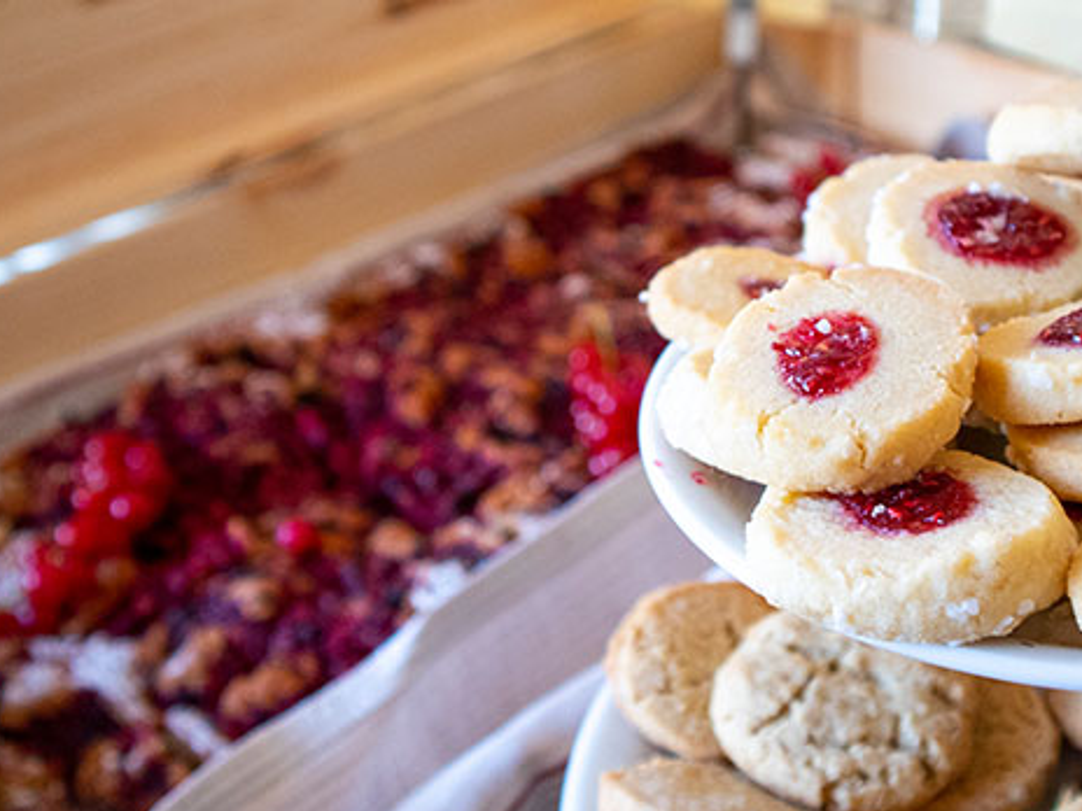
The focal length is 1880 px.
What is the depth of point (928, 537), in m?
0.294
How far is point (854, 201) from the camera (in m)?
0.366
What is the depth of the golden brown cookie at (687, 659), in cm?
42.0
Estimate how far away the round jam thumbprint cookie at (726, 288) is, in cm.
36.0
